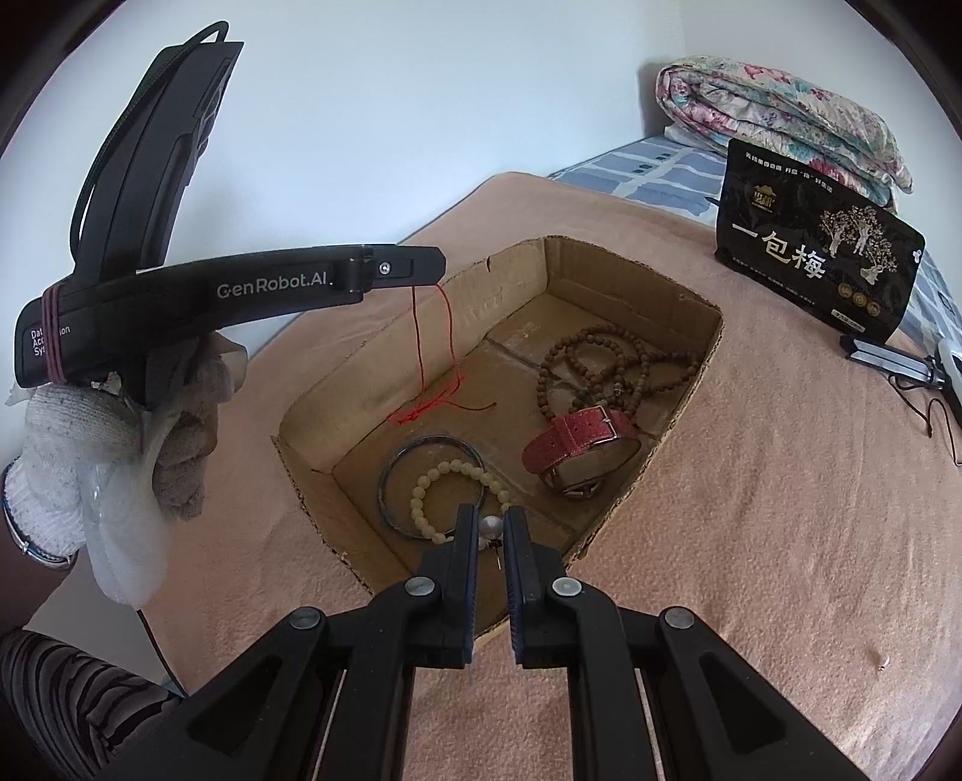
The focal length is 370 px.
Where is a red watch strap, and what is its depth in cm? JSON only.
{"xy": [572, 435], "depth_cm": 17.1}
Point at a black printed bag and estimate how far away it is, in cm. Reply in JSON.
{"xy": [780, 242], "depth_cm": 24.9}
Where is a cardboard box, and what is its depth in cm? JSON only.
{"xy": [526, 297], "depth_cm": 30.7}
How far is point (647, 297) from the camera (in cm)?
24.4
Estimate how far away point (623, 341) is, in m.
0.27
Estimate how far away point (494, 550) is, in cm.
19.3
